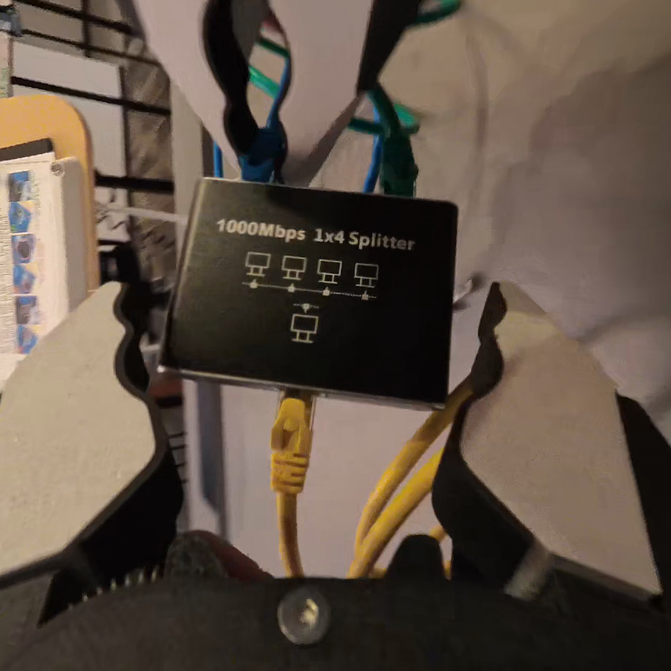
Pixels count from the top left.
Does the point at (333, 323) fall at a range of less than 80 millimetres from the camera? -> Nope.
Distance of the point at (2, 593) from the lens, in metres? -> 0.054 metres.
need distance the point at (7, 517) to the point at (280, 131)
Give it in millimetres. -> 128 millimetres.
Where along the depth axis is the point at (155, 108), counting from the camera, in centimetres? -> 146.5 centimetres.
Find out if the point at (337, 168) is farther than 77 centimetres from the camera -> Nope.
